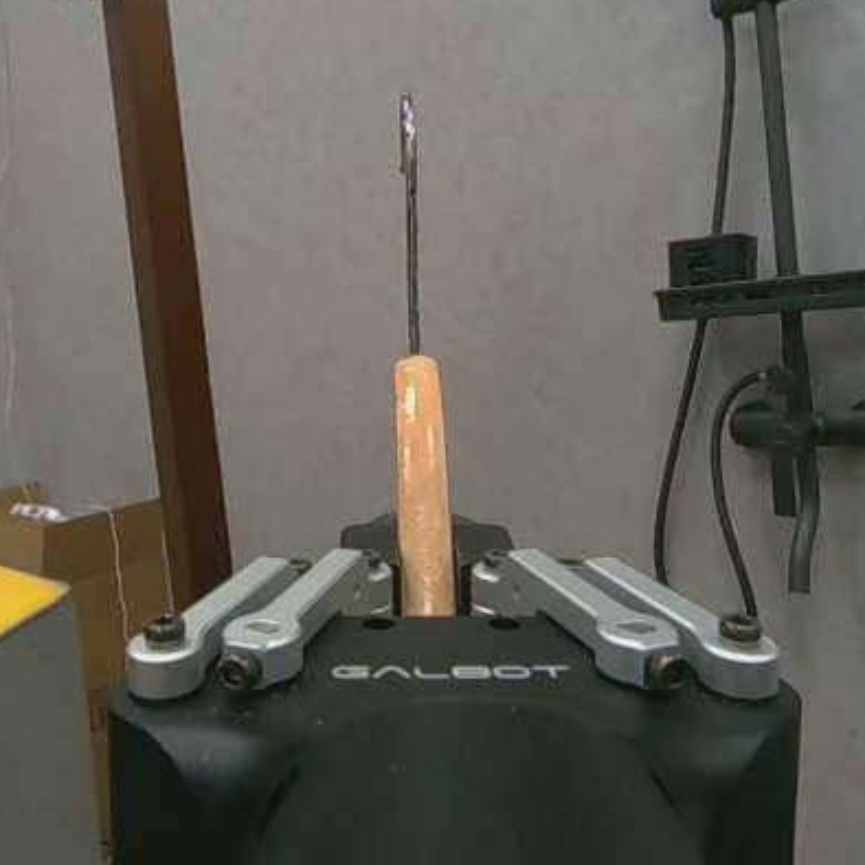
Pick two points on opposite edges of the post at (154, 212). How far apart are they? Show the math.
Physical span ≈ 4.5 cm
Edges: (128, 216), (189, 209)
Span in the image = √((189 - 128)² + (216 - 209)²) = 61 px
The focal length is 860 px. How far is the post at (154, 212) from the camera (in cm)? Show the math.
Depth = focal length · physical span / span in the image = 860 · 4.5 / 61 = 63.4 cm
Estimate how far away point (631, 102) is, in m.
1.206
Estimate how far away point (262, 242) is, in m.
1.746
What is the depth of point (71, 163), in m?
2.198
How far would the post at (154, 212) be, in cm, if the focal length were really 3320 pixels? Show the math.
Depth = focal length · physical span / span in the image = 3320 · 4.5 / 61 = 244.9 cm
